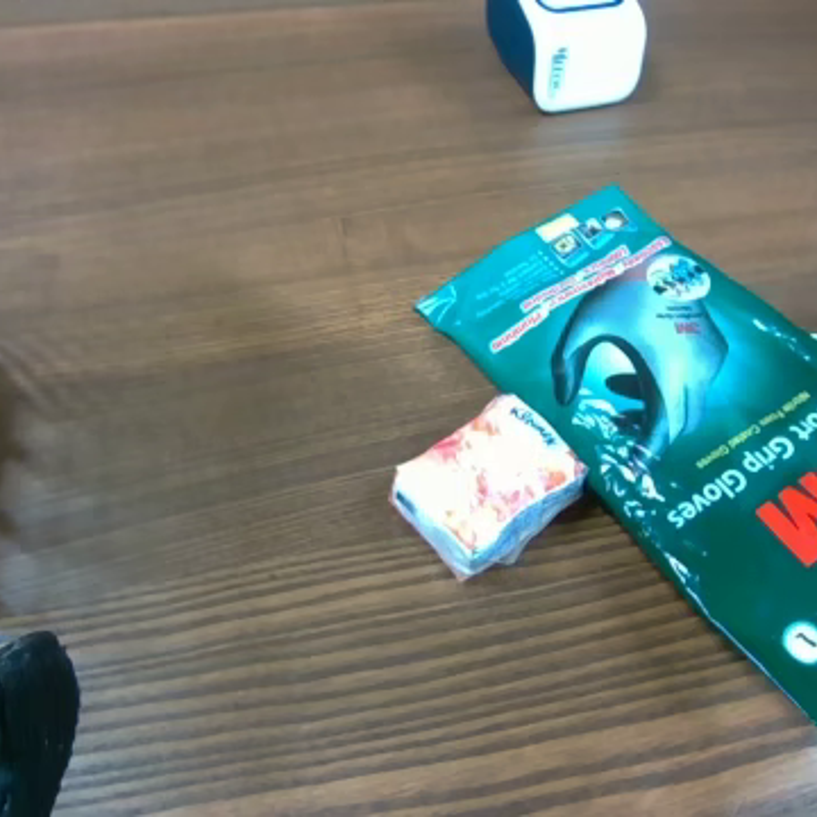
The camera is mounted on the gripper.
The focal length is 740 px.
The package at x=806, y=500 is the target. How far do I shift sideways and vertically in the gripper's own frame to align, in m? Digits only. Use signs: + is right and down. [0.15, 0.10]
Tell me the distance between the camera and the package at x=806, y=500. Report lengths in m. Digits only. 0.32
